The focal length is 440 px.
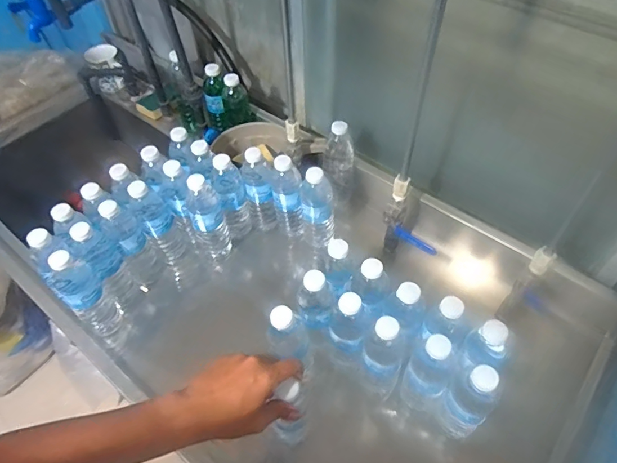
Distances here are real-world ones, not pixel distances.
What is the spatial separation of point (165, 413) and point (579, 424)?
24.39 inches

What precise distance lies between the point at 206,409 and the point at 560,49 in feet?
3.365

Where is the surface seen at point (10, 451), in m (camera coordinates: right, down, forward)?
(-0.253, 0.187, 0.376)

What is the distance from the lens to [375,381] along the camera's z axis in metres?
0.732

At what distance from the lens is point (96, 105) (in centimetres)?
126.1

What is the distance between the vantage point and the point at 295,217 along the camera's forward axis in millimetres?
884

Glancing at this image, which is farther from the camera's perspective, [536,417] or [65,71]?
[65,71]

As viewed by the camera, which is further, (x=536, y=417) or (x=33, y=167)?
(x=33, y=167)

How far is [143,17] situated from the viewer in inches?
44.02

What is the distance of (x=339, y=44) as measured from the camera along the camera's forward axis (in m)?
0.896

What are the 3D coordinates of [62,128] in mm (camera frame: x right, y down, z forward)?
(-693, -290, 1248)

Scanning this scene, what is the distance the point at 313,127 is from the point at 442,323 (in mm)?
602

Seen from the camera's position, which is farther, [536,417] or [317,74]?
[317,74]

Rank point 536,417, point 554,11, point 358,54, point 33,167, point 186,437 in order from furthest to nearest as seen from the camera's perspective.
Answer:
point 33,167, point 358,54, point 554,11, point 536,417, point 186,437

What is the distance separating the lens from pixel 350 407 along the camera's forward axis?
734mm

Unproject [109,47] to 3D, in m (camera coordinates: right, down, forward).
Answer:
(-0.528, -0.489, 1.173)

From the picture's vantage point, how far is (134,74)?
1.245m

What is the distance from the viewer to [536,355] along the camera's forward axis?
2.511ft

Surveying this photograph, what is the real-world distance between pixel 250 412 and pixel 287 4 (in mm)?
754

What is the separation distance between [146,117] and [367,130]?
24.08 inches

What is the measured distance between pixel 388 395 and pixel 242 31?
2.906 feet

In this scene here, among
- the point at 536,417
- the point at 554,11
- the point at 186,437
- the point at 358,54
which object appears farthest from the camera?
the point at 358,54

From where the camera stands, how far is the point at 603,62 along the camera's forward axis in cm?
95.5
